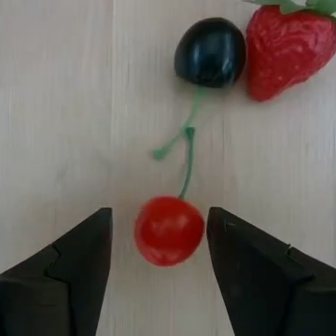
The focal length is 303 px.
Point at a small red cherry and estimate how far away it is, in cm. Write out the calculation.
Position in the image: (170, 232)
Opposite edges: (153, 263), (182, 200)
Size in pixels = √((182 − 153)² + (263 − 200)²) = 69 px
Physical size ≈ 2.5 cm
Distance = focal length × physical size ÷ size in pixels = 303 × 2.5 ÷ 69 = 11.0 cm
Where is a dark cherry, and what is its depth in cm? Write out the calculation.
Position in the image: (208, 53)
Opposite edges: (209, 18), (209, 87)
Size in pixels = 87 − 18 = 69 px
Physical size ≈ 2.4 cm
Distance = focal length × physical size ÷ size in pixels = 303 × 2.4 ÷ 69 = 10.5 cm
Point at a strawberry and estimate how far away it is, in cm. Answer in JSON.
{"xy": [289, 47], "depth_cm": 10.1}
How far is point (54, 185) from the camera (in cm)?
12.4
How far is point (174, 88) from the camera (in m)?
0.12
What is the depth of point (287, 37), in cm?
10.0
